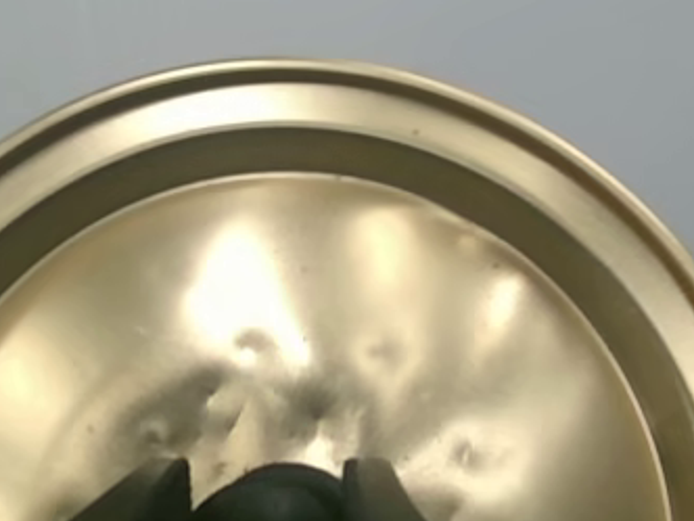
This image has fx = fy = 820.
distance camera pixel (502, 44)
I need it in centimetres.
~24.7 cm
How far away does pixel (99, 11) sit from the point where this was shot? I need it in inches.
~10.2 in
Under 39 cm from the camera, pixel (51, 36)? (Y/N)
Y
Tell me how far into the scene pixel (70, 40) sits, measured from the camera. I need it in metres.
~0.257 m
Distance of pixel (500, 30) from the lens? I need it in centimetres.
~24.8 cm
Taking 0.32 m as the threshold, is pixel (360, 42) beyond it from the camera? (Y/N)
N
